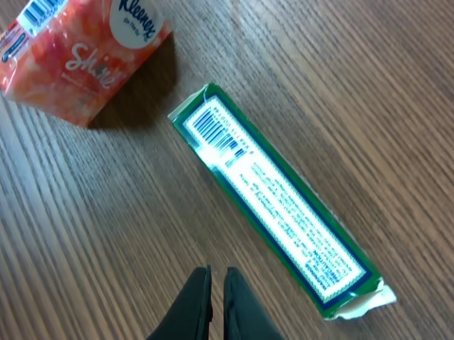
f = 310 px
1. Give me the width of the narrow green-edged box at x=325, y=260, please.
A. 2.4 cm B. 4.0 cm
A
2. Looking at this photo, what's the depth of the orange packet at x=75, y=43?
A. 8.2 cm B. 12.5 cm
B
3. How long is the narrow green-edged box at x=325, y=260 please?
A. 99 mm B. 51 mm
A
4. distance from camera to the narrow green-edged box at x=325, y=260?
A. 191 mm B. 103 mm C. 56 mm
B
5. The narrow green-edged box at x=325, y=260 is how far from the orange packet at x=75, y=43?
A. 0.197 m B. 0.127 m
B
